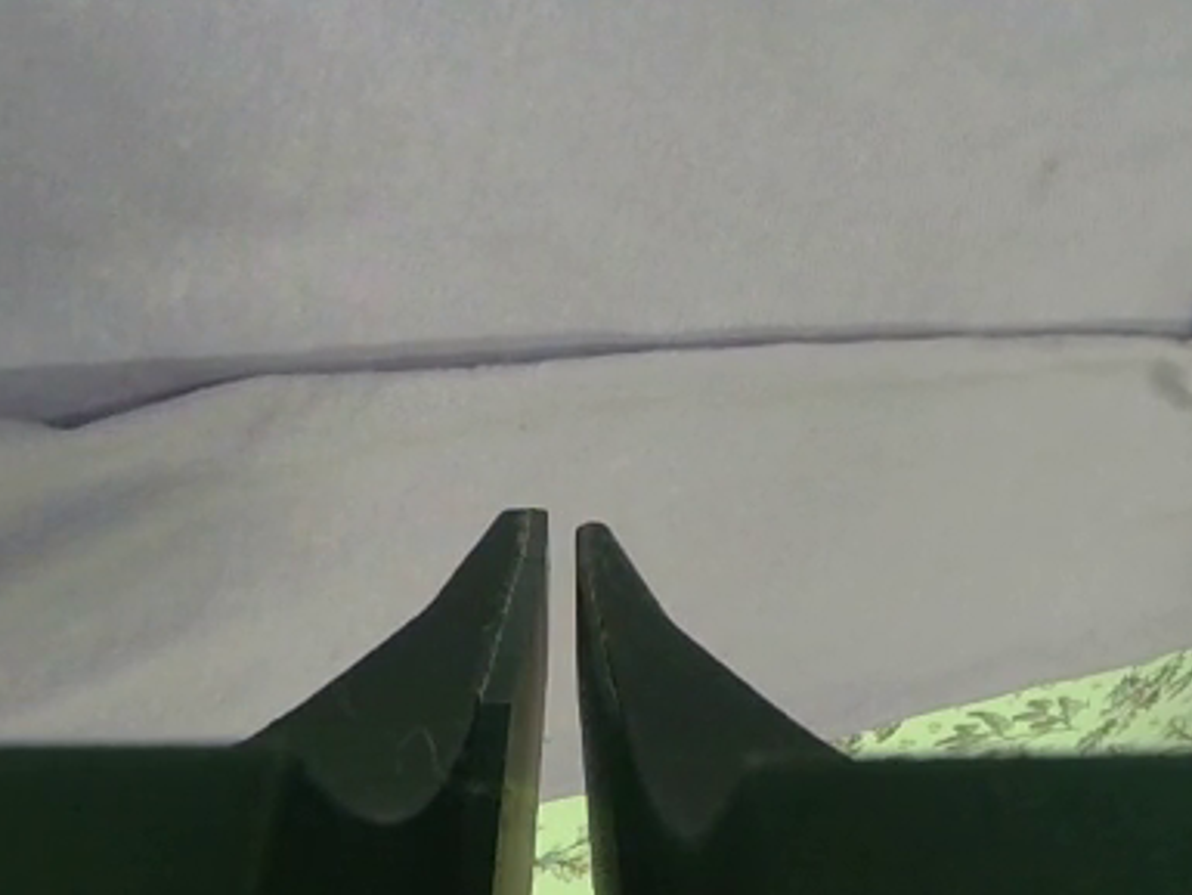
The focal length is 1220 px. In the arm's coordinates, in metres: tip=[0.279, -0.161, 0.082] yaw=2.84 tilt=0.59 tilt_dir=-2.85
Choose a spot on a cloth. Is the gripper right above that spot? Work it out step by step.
Cloth: at (893, 528)
Spot straight below the gripper: (358, 309)
Offset right in the image ≈ 0.131 m
Offset up in the image ≈ -0.093 m
Image right, in the arm's axes = (cos(yaw), sin(yaw)) = (cos(2.84), sin(2.84)) = (-0.955, 0.297)
Image up, in the arm's axes = (-sin(yaw), cos(yaw)) = (-0.297, -0.955)
Move = offset right · image right + offset up · image up = 0.131 · (-0.955, 0.297) + (-0.093) · (-0.297, -0.955) = (-0.097, 0.128) m
Target = tip + move = (0.279, -0.161) + (-0.097, 0.128) = (0.182, -0.033) m
Distance to move = √((-0.097)² + 0.128²) = 0.161 m
Lined up (within 0.02 m)? 0.161 ≥ 0.02, so no
